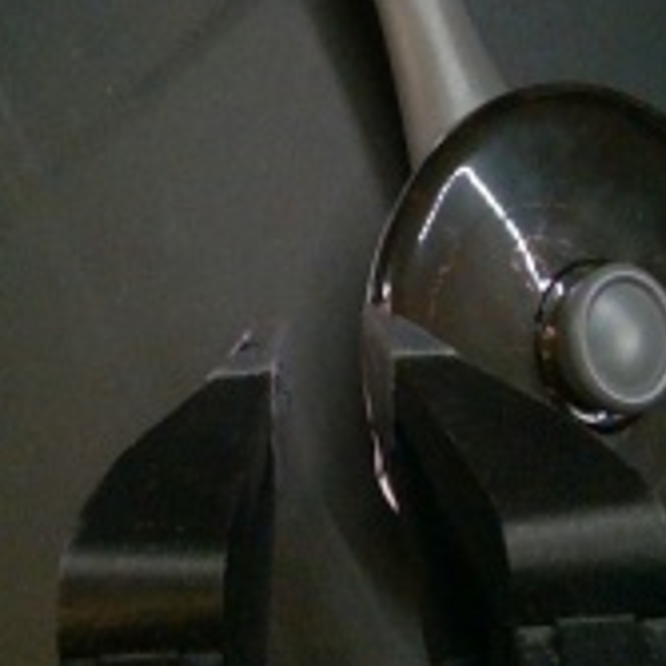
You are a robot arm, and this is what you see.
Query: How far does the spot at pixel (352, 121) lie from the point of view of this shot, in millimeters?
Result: approximately 203 mm
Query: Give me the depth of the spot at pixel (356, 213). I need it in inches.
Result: approximately 7.9 in
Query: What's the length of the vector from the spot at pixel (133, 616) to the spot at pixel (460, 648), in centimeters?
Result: approximately 5.7 cm
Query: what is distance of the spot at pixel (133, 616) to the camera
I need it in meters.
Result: approximately 0.071 m
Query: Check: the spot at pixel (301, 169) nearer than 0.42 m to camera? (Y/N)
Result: Y
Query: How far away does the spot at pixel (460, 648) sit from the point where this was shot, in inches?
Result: approximately 4.1 in
